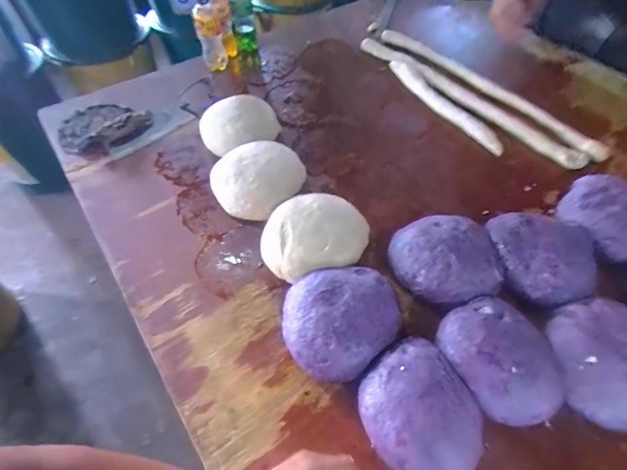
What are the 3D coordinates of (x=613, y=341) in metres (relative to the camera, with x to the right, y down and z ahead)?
(0.383, 0.137, 0.479)

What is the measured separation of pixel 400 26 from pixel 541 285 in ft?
2.814

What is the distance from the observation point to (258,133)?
0.810 meters

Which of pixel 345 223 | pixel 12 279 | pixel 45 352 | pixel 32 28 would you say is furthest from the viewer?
pixel 32 28

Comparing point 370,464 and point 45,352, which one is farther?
point 45,352

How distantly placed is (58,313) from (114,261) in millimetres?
1132

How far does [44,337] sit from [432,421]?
1.561m

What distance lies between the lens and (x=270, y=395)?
50.3 centimetres

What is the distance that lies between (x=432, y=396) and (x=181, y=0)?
5.833 ft

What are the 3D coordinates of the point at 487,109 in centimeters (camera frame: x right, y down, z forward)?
(36.6, -26.5, 79.0)

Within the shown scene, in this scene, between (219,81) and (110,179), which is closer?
(110,179)

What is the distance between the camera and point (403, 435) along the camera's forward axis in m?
0.429

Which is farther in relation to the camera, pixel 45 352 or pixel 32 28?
pixel 32 28

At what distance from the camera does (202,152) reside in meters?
0.793

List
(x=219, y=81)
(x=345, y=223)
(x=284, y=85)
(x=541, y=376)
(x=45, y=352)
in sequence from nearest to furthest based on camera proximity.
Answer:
(x=541, y=376) → (x=345, y=223) → (x=284, y=85) → (x=219, y=81) → (x=45, y=352)

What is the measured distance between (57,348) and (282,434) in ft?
4.442

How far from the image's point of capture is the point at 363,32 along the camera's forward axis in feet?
3.480

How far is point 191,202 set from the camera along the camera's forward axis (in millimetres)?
706

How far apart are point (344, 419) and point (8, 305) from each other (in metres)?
1.545

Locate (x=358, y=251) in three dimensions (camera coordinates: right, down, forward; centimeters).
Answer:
(7.3, 2.7, 61.0)

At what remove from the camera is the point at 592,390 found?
45.2 cm

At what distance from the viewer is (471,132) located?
0.773 meters

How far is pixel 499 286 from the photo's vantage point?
54.2 centimetres
